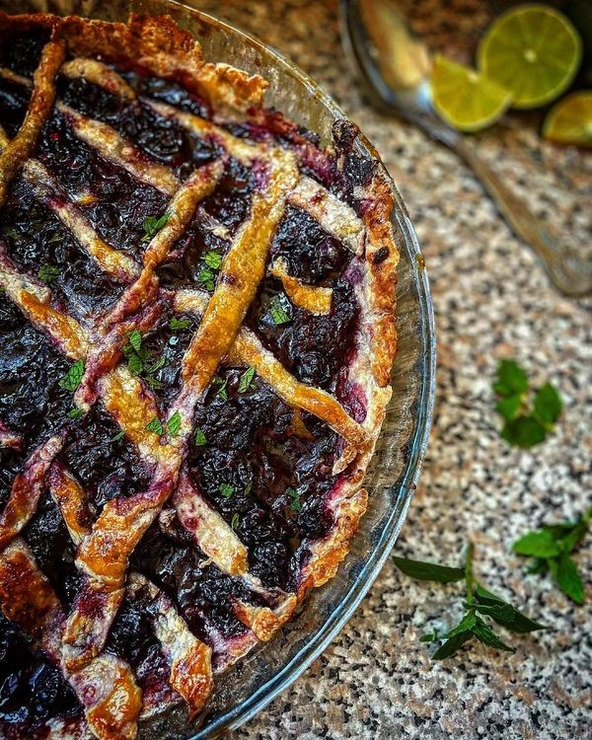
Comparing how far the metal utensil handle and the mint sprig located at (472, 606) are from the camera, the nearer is the mint sprig.
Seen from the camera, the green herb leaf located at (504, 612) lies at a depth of 48 cm.
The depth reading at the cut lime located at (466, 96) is 61 cm.
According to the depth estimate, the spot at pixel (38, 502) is 45 cm from the camera.
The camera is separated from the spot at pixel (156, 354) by 46 cm.
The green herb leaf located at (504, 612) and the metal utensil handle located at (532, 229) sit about 20 cm from each other.
